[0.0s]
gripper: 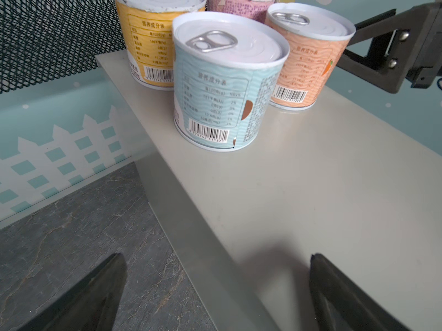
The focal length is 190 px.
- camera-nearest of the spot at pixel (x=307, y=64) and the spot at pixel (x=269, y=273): The spot at pixel (x=269, y=273).
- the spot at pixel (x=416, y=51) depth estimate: 0.166 m.
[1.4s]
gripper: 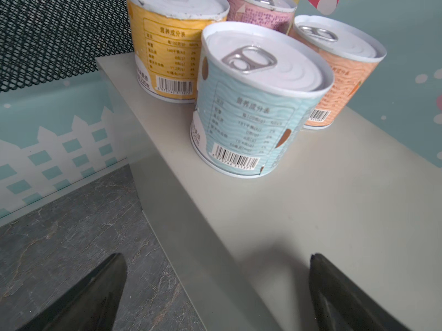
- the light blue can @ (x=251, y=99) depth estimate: 0.089 m.
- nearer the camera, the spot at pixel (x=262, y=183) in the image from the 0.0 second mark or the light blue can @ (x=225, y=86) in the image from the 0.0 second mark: The light blue can @ (x=225, y=86) in the image from the 0.0 second mark.
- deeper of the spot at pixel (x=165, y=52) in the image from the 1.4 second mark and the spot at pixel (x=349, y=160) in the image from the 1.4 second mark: The spot at pixel (x=349, y=160) in the image from the 1.4 second mark.
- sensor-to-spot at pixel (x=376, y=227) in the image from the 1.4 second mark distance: 0.127 m.
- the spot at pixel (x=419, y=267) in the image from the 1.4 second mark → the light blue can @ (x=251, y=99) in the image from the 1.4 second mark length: 0.138 m.
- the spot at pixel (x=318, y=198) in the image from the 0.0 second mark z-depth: 0.129 m.
